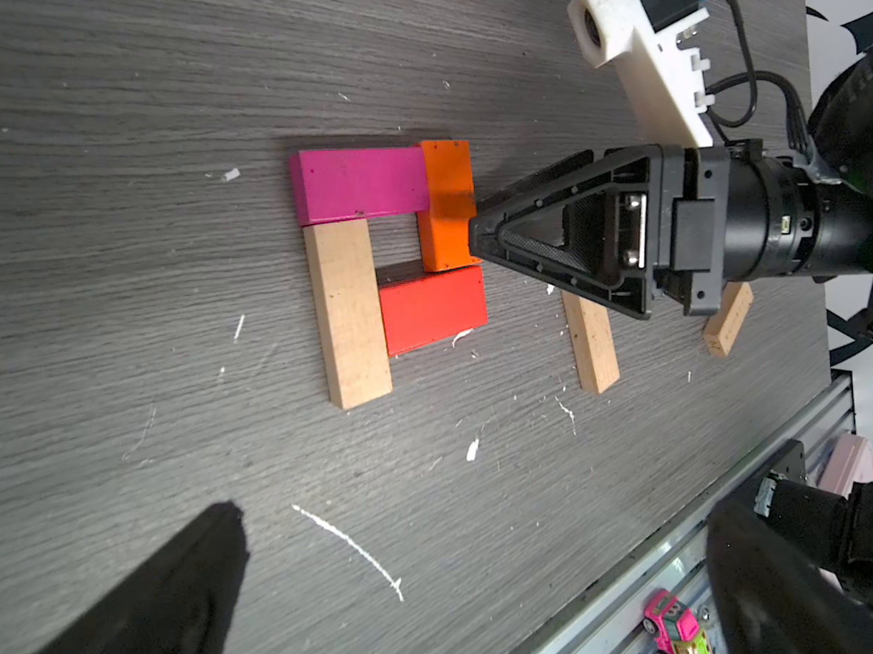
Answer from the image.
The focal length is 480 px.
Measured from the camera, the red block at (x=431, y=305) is 23 cm away.
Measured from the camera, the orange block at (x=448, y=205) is 24 cm away.
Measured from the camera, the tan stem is 21 cm away.
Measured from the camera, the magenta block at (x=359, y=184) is 21 cm away.
